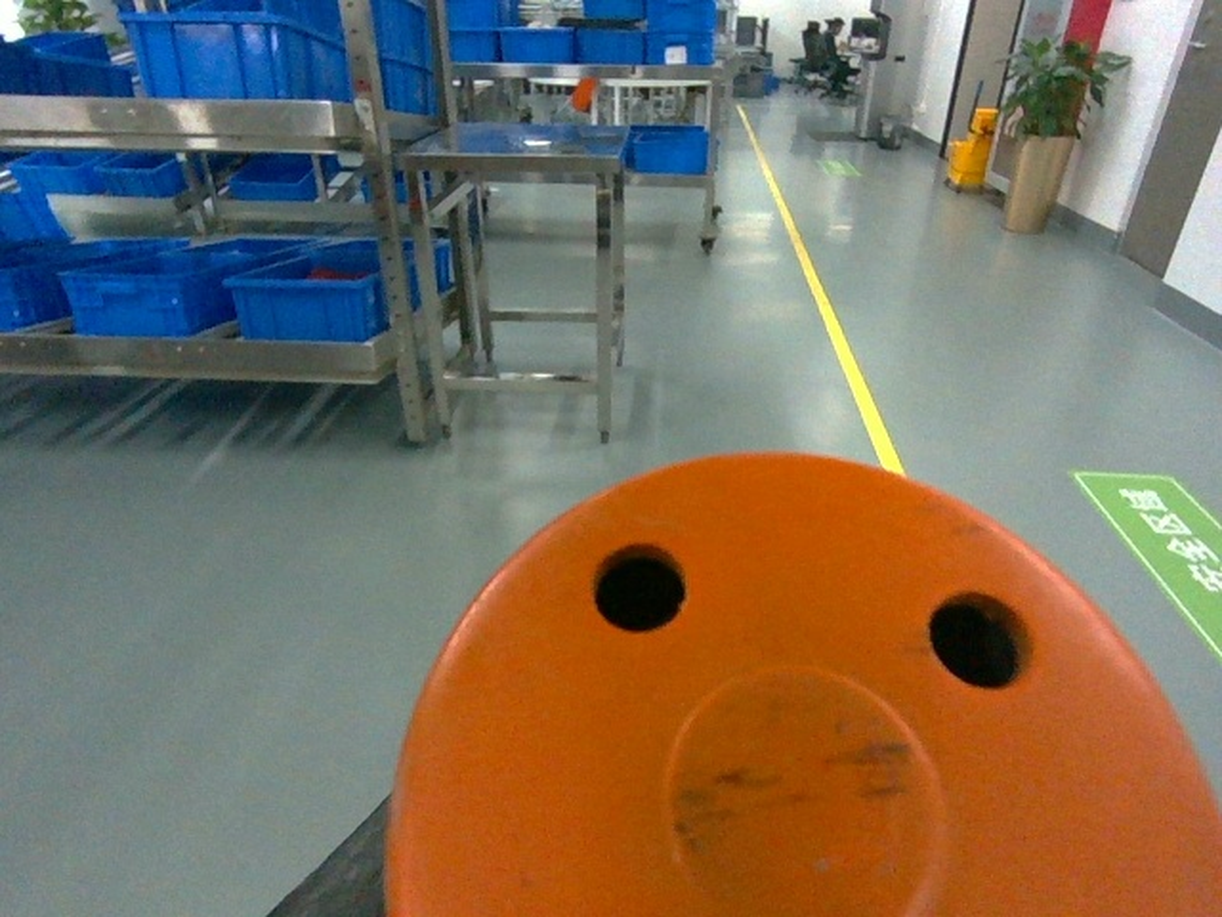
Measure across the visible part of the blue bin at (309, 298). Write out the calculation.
Physical size ≈ 35.7 cm
Endpoints: (238, 310), (381, 286)
Apparent size = √((381 - 238)² + (310 - 286)²) = 145 px
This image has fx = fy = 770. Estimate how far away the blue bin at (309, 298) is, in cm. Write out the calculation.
Depth = focal length · physical size / apparent size = 770 · 35.7 / 145 = 189.6 cm
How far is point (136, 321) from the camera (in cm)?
198.3
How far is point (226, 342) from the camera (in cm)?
193.2
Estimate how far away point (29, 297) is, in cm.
203.2
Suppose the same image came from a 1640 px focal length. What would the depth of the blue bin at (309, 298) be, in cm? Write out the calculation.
Depth = focal length · physical size / apparent size = 1640 · 35.7 / 145 = 403.8 cm
